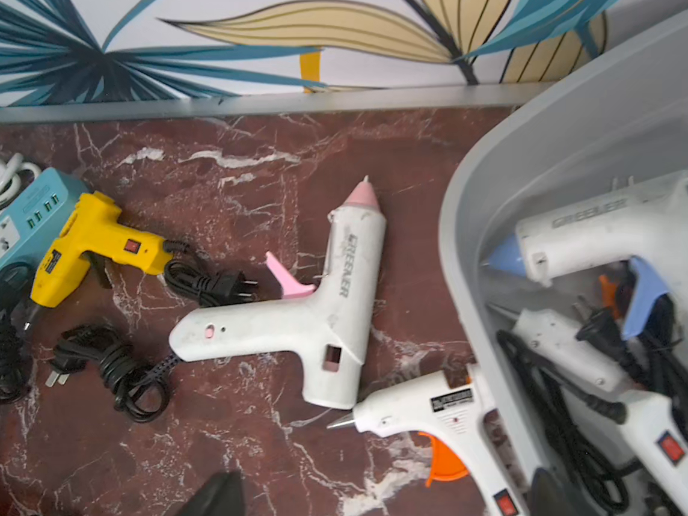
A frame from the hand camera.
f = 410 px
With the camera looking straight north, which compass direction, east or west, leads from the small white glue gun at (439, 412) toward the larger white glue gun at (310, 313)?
West
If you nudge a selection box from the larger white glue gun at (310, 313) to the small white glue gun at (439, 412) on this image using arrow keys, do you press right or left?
Right
